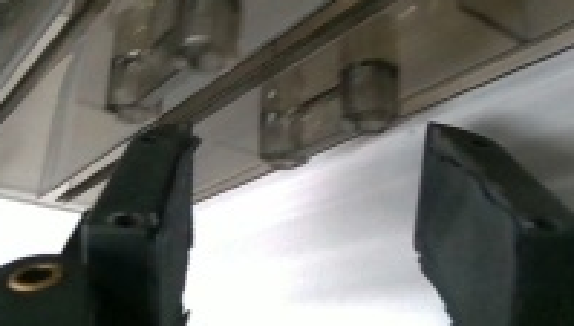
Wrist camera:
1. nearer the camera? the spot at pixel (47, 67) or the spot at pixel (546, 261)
the spot at pixel (546, 261)
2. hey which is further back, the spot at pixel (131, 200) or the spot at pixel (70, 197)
the spot at pixel (70, 197)
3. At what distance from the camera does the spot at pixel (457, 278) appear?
85 millimetres
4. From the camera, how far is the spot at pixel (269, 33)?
102 millimetres
